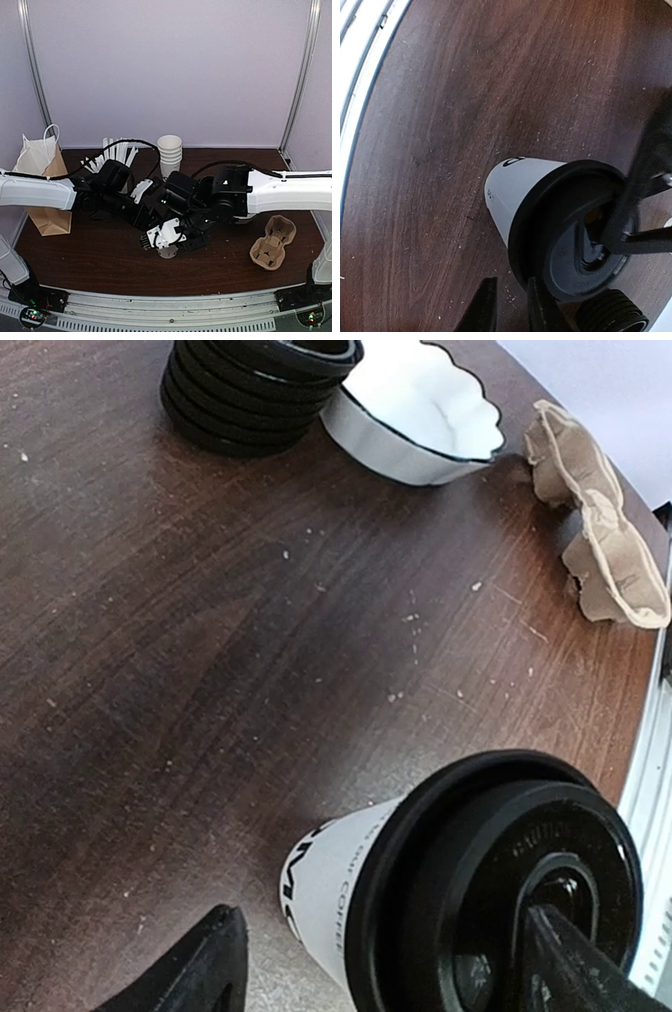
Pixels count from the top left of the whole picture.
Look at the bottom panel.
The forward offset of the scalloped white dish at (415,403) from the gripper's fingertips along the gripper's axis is 30.6 cm.
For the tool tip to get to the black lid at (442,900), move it 1.1 cm right, 1.6 cm up and 0.4 cm back.
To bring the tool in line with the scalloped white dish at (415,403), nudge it right.
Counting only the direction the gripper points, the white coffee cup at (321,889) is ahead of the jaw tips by 3.2 cm.
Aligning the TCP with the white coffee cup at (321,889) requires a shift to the left.
